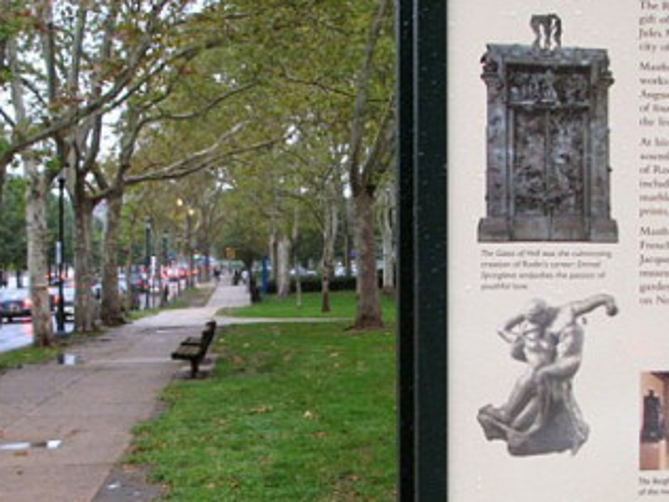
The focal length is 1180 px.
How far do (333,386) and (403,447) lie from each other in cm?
1281

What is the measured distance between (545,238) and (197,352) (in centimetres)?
1591

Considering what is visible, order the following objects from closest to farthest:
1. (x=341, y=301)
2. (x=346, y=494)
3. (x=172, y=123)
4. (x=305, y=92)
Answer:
(x=346, y=494) < (x=305, y=92) < (x=172, y=123) < (x=341, y=301)

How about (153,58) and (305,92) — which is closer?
(153,58)

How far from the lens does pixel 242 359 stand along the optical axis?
69.9 ft

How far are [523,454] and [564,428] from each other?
0.10 metres

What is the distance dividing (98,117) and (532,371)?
2978 centimetres

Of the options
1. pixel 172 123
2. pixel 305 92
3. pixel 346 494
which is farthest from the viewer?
pixel 172 123

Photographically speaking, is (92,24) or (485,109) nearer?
(485,109)

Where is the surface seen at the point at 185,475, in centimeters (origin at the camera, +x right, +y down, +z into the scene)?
(-117, 177, 926)

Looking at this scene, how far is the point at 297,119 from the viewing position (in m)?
34.7

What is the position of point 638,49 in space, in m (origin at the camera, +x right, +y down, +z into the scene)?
(0.67, -0.44, 2.59)

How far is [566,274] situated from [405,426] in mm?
483

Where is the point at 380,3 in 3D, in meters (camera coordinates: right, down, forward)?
(0.93, -4.98, 24.17)

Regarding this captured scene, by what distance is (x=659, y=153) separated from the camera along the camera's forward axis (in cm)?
257

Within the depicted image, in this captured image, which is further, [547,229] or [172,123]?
[172,123]

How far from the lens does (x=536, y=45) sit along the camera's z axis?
2.56 metres

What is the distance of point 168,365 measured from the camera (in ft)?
68.8

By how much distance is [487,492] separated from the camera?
2.53 metres

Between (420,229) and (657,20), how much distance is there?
70cm

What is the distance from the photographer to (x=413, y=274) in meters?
2.53

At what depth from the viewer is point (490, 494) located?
2.53 metres

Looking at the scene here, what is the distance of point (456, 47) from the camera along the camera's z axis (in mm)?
2556
